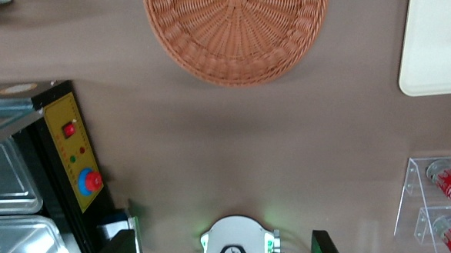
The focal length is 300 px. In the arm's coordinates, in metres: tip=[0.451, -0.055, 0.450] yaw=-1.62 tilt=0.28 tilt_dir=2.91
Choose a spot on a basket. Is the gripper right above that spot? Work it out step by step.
Basket: pixel (236, 16)
Where the gripper would land: (251, 70)
Offset right in the image ~ -0.025 m
Offset up in the image ~ 0.090 m
Image right, in the arm's axes = (cos(yaw), sin(yaw)) = (cos(-1.62), sin(-1.62)) = (-0.049, -0.999)
Image up, in the arm's axes = (-sin(yaw), cos(yaw)) = (0.999, -0.049)
Move = offset right * image right + offset up * image up = -0.025 * (-0.049, -0.999) + 0.090 * (0.999, -0.049) = (0.091, 0.021) m
Target = tip + move = (0.451, -0.055) + (0.091, 0.021) = (0.542, -0.034) m
Distance to move = sqrt(0.091**2 + 0.021**2) = 0.093 m
Lined up (within 0.02 m)? 0.093 >= 0.02, so no
